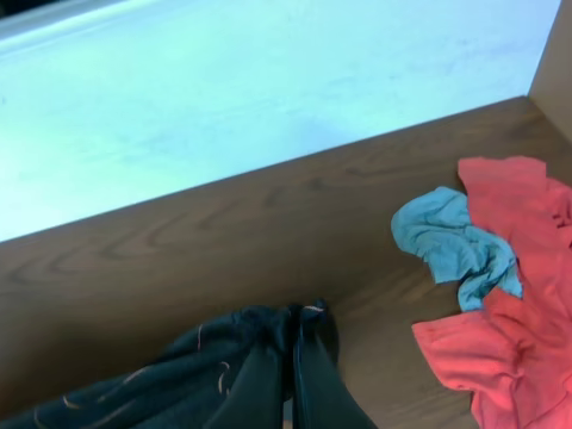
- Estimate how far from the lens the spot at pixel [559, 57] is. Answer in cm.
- 65.2 centimeters
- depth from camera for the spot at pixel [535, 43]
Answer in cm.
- 67.1 centimeters
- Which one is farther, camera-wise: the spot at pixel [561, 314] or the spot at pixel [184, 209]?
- the spot at pixel [184, 209]
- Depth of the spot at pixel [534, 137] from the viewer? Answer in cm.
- 70.3 centimeters
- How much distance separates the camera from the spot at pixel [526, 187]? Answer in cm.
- 60.4 centimeters
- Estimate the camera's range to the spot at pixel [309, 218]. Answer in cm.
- 70.0 centimeters
